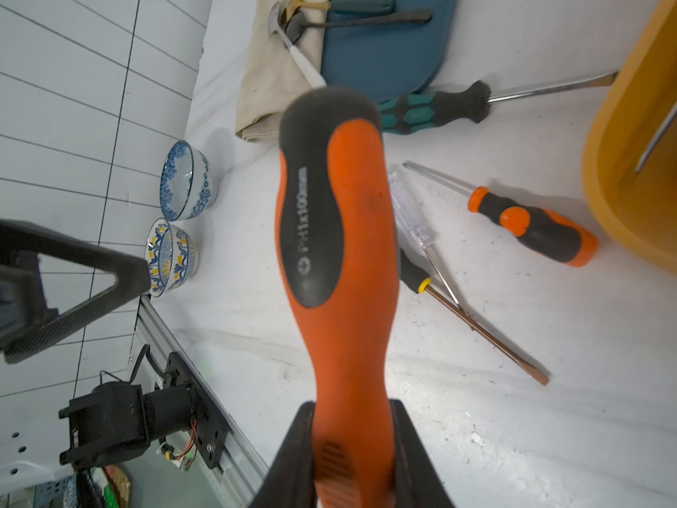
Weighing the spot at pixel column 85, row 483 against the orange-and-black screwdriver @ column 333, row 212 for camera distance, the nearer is the orange-and-black screwdriver @ column 333, row 212.
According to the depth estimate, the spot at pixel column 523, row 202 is 19.8 centimeters from the camera.
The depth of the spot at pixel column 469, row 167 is 22.4 centimeters.
